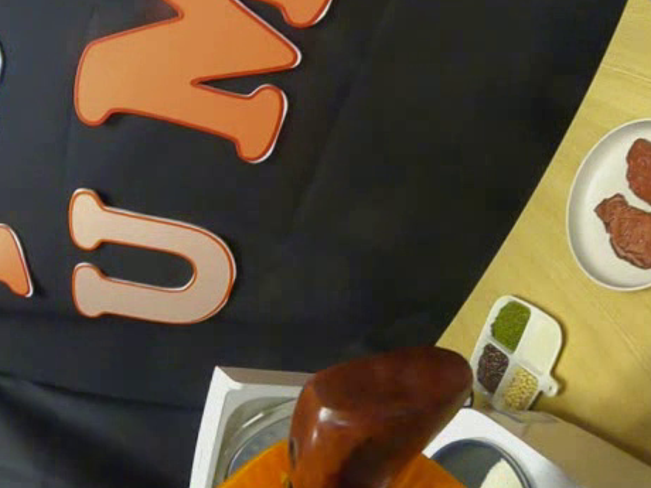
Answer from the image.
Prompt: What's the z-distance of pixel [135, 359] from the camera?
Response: 86.8 centimetres from the camera.

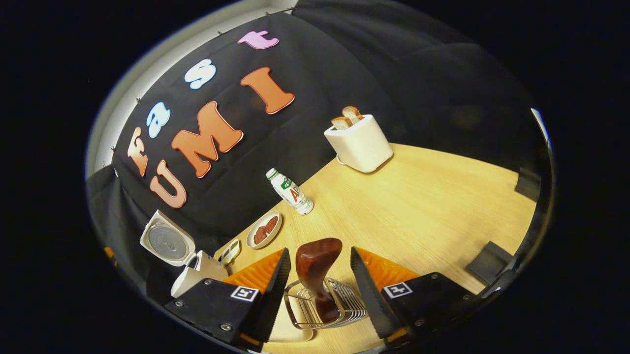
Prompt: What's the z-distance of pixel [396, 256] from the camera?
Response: 20.5 centimetres from the camera.

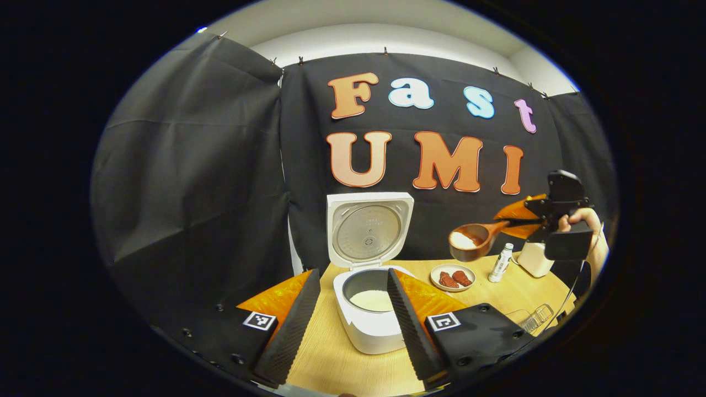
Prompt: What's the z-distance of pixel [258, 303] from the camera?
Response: 8.3 centimetres from the camera.

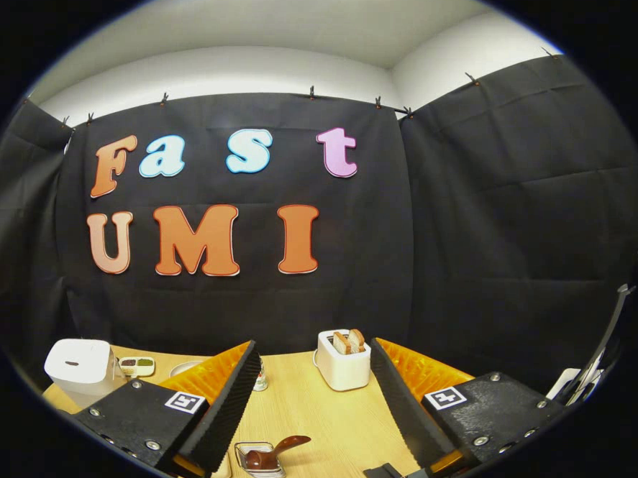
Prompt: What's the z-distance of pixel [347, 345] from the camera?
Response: 54.5 centimetres from the camera.

